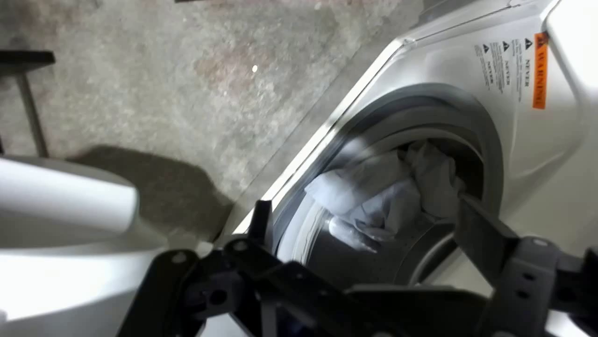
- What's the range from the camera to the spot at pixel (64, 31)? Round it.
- 101 cm.
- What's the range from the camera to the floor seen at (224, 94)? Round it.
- 107 cm.
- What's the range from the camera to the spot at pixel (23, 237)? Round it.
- 46 cm.
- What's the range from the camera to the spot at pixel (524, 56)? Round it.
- 30 cm.
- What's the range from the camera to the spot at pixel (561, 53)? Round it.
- 26 cm.
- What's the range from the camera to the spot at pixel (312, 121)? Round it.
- 105 cm.
